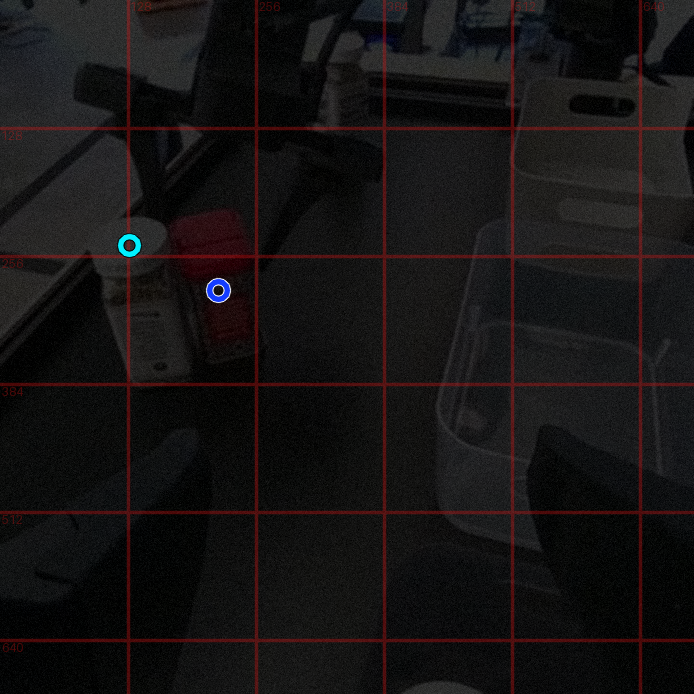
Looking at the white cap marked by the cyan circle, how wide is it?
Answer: My estimate is 45 millimeters.
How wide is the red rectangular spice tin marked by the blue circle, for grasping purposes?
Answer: The red rectangular spice tin marked by the blue circle: about 43 millimeters.
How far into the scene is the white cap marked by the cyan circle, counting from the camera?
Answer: That's 368 millimeters.
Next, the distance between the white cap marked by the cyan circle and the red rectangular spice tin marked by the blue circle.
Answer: 67 millimeters or so.
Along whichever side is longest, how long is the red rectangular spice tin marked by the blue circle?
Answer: Estimated 104 millimeters.
